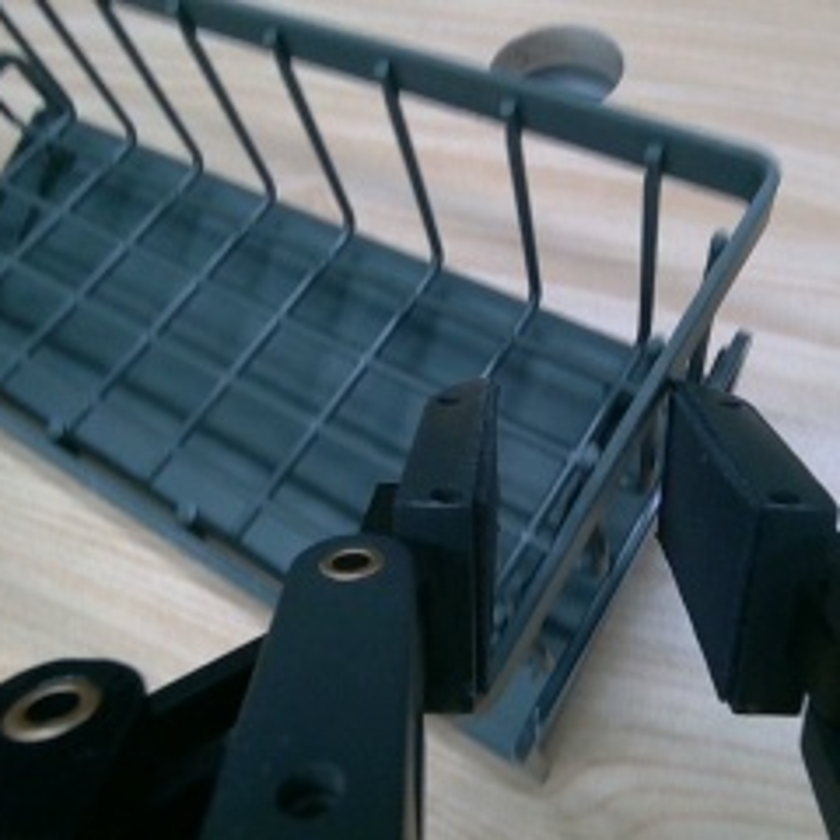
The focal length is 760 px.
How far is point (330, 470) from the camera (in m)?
0.189
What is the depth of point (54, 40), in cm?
32.7
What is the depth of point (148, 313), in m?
0.221
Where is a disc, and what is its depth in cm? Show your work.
Pixel: (561, 64)
Edge pixels: (512, 42), (620, 72)
Size in the image = √((620 − 512)² + (72 − 42)²) = 112 px
Real size ≈ 4.4 cm
Depth = focal length × real size / size in the image = 760 × 4.4 / 112 = 29.9 cm
